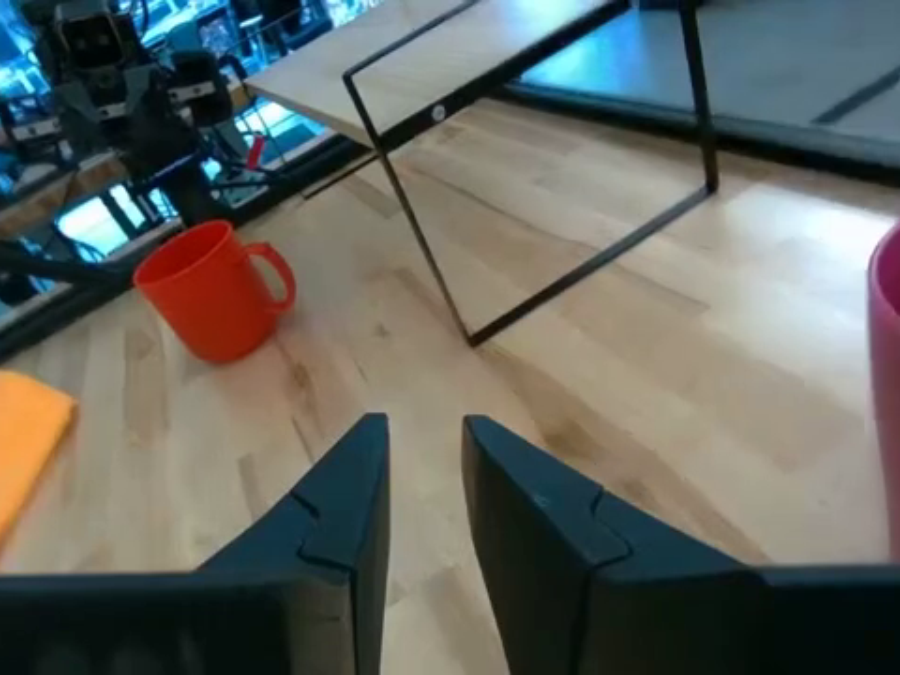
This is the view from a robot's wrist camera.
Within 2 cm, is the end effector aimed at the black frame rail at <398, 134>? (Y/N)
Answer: N
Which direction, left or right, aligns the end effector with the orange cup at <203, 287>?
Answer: left
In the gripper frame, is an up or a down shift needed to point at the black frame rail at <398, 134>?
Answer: up
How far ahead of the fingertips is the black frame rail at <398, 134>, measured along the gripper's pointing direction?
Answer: about 23.5 cm
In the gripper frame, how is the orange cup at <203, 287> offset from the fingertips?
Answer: left: 14.5 cm, down: 7.2 cm and forward: 34.5 cm
